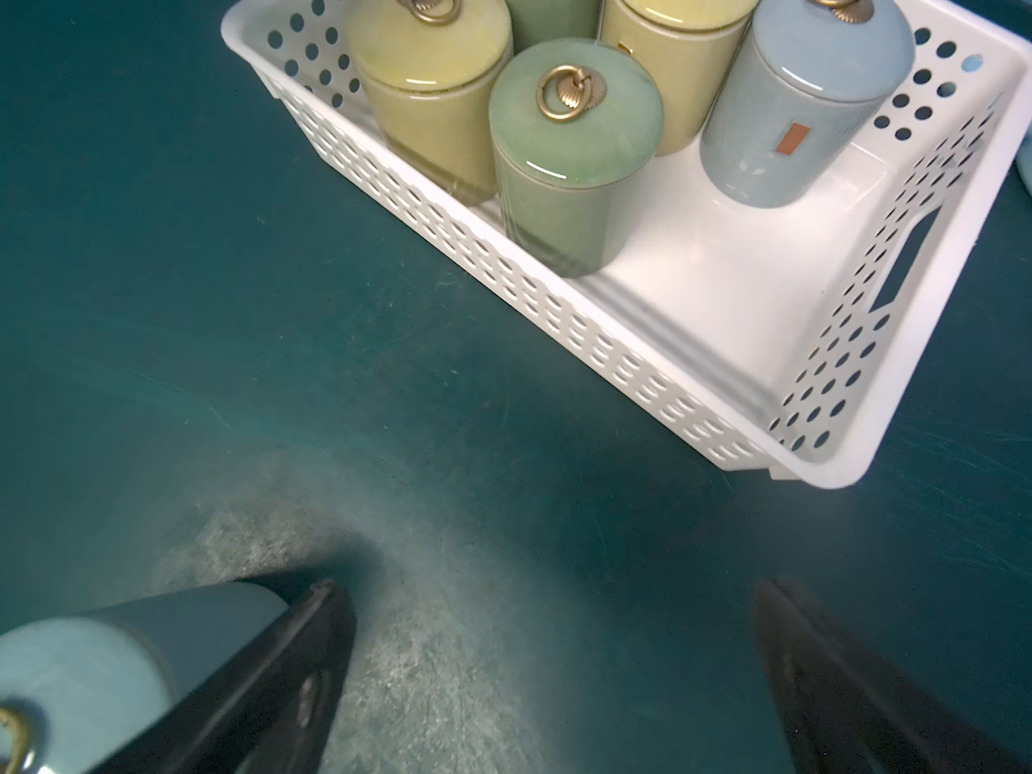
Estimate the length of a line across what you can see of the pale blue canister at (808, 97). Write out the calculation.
Physical size ≈ 7.3 cm
Opposite edges: (744, 40), (852, 136)
Size in the image = sqrt((852 - 744)^2 + (136 - 40)^2) = 144 px
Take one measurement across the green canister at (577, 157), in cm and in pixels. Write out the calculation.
Physical size ≈ 7.0 cm
Opposite edges: (492, 130), (640, 178)
Size in the image = sqrt((640 - 492)^2 + (178 - 130)^2) = 156 px
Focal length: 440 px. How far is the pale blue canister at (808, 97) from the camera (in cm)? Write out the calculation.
Depth = focal length * physical size / size in the image = 440 * 7.3 / 144 = 22.3 cm
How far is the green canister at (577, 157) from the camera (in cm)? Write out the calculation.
Depth = focal length * physical size / size in the image = 440 * 7.0 / 156 = 19.7 cm
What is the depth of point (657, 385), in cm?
20.6
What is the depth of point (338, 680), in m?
0.092
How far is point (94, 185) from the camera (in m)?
0.278
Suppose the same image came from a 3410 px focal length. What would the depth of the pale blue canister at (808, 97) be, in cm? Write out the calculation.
Depth = focal length * physical size / size in the image = 3410 * 7.3 / 144 = 172.9 cm
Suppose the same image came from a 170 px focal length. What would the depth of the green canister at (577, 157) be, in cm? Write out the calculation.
Depth = focal length * physical size / size in the image = 170 * 7.0 / 156 = 7.6 cm
